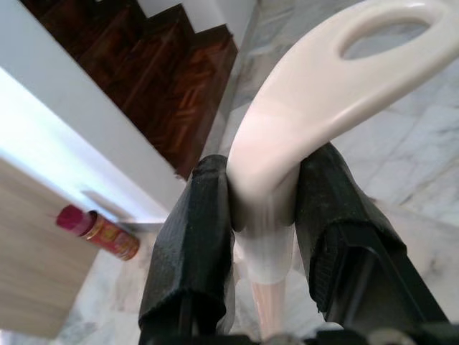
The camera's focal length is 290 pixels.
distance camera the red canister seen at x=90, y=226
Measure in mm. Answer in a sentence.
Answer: The red canister seen at x=90, y=226 lies at roughly 949 mm from the camera.
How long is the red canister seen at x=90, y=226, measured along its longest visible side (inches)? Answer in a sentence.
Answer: From one end to the other, the red canister seen at x=90, y=226 is roughly 12.1 in.
